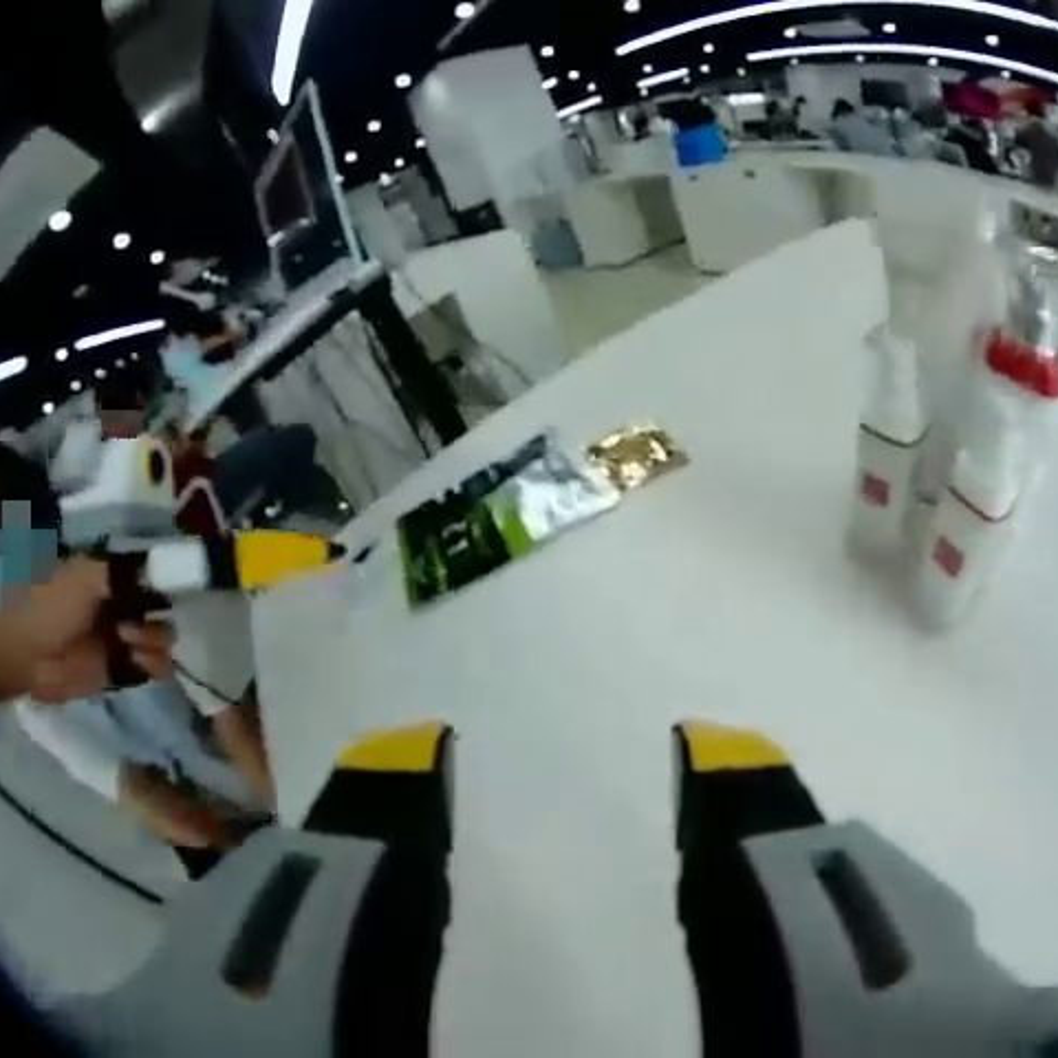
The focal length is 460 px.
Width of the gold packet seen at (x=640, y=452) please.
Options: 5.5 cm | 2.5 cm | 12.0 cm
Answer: 5.5 cm
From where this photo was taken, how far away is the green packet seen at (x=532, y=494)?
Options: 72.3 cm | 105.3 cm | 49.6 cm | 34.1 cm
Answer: 34.1 cm
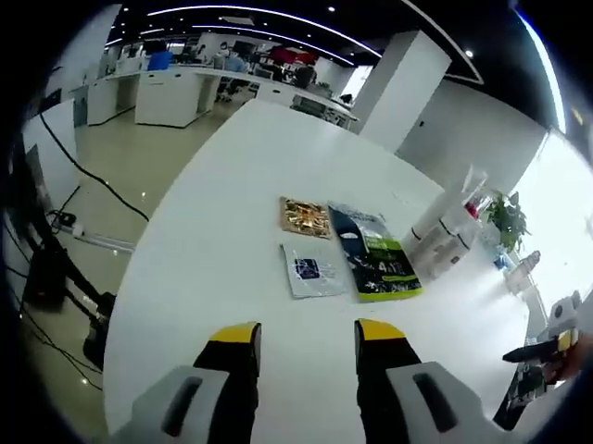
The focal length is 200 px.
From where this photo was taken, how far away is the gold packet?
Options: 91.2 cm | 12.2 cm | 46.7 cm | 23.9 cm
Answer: 23.9 cm
